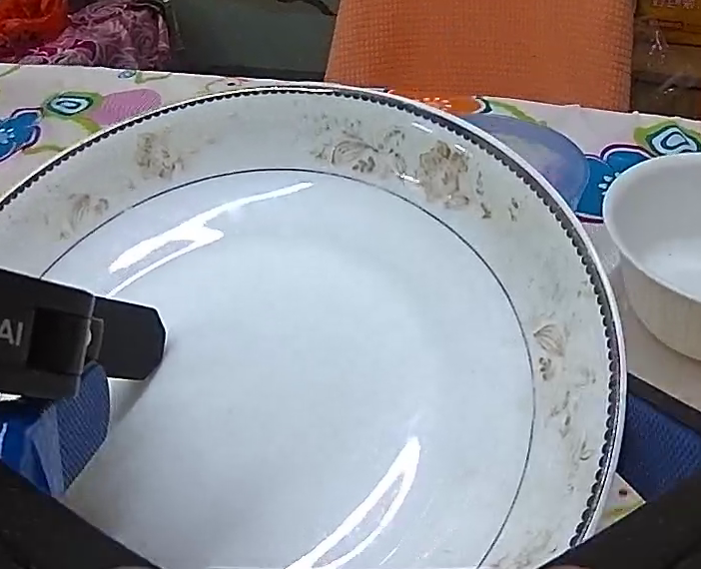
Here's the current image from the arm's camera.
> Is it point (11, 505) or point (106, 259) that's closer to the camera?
point (11, 505)
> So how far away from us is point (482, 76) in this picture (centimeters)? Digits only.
86.4
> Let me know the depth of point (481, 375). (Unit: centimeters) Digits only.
14.9
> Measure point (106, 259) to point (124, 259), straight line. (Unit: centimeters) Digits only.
0.5
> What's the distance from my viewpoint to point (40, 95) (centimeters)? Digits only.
54.8
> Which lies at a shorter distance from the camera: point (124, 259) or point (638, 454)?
point (638, 454)
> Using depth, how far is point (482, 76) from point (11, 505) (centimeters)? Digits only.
86.1
